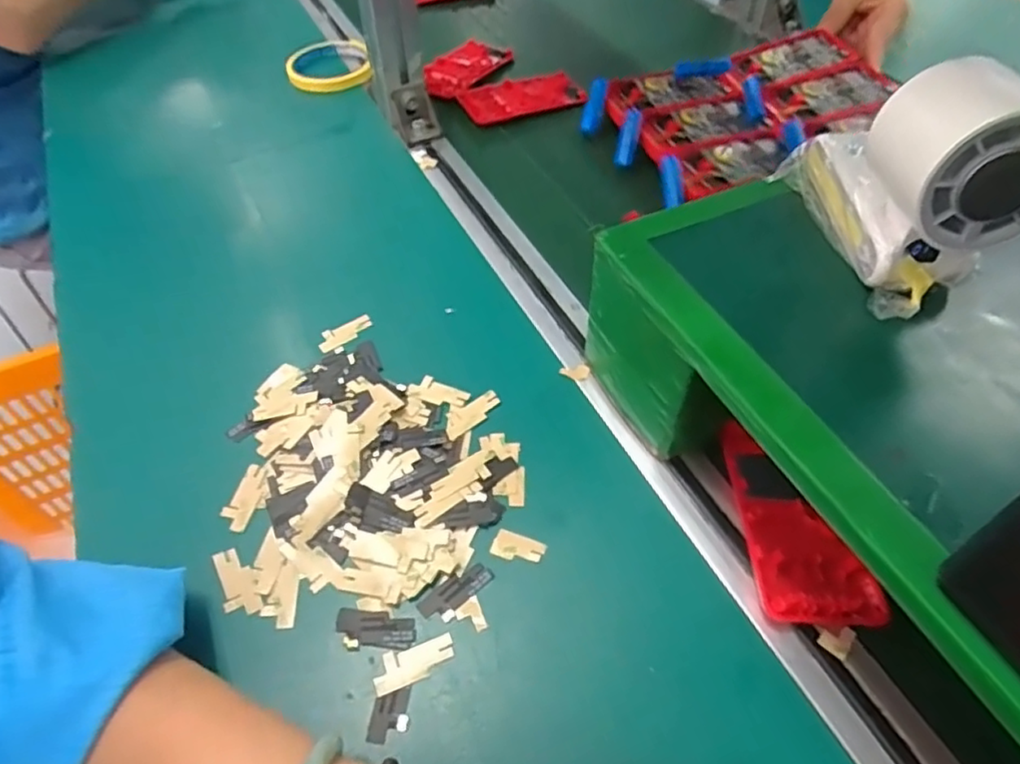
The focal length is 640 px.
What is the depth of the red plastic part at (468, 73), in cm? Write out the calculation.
Endpoints: (429, 94), (510, 49)
Actual size ≈ 9.7 cm
Apparent size = √((510 − 429)² + (94 − 49)²) = 93 px
Depth = focal length × actual size / apparent size = 640 × 9.7 / 93 = 66.8 cm
